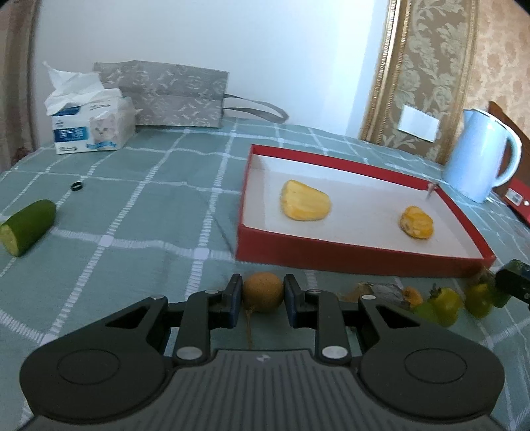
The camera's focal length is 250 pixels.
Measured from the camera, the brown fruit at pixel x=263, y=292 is 138 millimeters away.
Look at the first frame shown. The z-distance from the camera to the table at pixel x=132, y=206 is 229 millimeters.
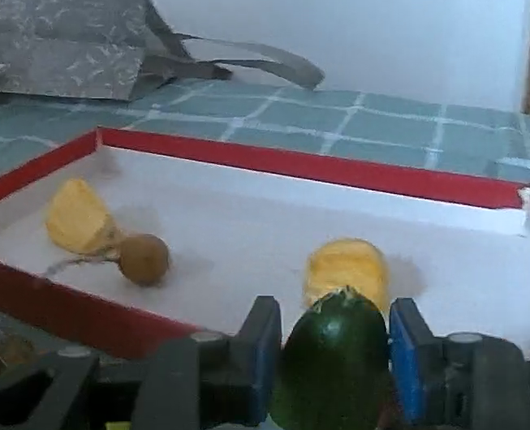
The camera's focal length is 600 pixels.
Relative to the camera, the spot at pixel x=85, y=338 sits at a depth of 262 millimeters.
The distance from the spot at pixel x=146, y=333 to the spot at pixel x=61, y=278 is 97 millimeters.
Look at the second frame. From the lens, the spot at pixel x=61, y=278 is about 316 millimeters away.
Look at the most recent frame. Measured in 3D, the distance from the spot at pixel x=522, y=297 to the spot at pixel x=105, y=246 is 229 millimeters.
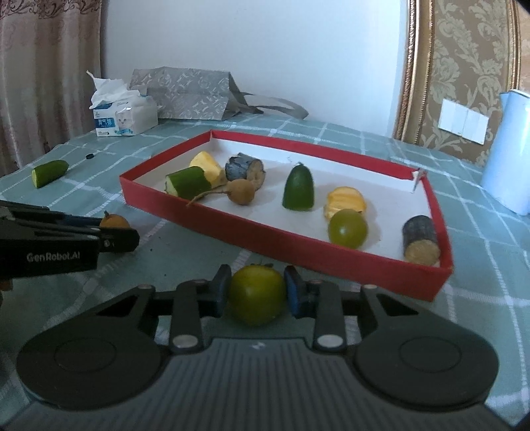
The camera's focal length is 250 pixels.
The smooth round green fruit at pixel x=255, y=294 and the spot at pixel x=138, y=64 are 1115 millimeters apart.
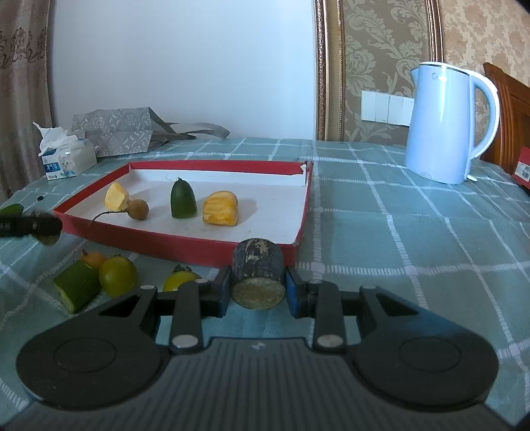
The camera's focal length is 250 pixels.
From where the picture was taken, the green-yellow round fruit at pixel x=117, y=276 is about 167 millimeters away.
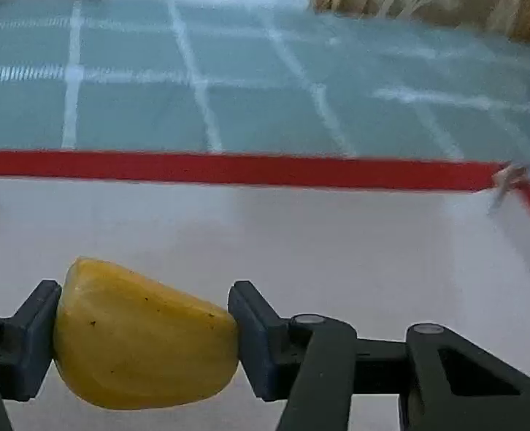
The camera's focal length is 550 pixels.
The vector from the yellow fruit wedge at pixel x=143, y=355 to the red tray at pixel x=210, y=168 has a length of 151 millimeters.
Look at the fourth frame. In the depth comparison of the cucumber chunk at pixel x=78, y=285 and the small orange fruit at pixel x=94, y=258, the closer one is the cucumber chunk.
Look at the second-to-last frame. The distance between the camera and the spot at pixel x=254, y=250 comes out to 137 millimeters.
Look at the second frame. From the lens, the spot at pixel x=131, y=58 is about 604 millimeters away.
